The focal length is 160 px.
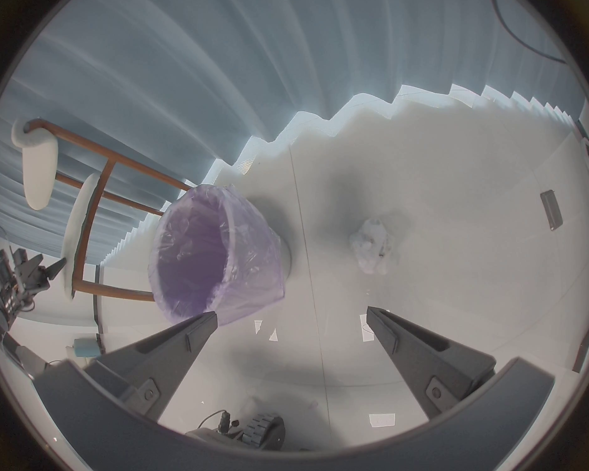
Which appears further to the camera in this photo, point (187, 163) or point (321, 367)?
point (187, 163)

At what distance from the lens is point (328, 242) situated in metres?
0.391

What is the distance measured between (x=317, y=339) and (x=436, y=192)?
0.457 metres

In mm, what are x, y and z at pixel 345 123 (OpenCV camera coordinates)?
(168, -364, 450)

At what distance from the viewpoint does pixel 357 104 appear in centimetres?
44.6

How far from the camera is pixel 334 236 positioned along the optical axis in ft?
1.274

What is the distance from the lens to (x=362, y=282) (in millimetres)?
340

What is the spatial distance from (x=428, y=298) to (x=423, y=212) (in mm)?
193

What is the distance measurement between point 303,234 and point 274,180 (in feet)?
0.694

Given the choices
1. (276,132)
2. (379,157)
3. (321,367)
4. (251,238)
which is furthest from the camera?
(276,132)

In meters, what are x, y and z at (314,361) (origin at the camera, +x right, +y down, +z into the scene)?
(0.050, 0.307, 0.332)

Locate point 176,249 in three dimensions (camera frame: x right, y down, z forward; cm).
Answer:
(-25.5, 3.1, 30.3)

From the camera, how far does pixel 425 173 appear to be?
1.074 ft

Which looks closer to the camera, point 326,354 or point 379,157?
point 326,354

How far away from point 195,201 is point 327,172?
1.130ft

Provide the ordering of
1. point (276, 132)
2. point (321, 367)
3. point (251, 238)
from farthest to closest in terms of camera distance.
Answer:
point (276, 132) > point (321, 367) > point (251, 238)

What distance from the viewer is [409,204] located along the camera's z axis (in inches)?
13.07

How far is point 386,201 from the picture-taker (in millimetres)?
356

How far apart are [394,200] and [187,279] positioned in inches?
19.57

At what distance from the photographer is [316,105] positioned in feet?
1.350

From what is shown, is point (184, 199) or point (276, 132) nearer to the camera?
point (184, 199)

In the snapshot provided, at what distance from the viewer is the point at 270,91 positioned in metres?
0.369

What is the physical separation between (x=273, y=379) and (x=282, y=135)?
79.3cm
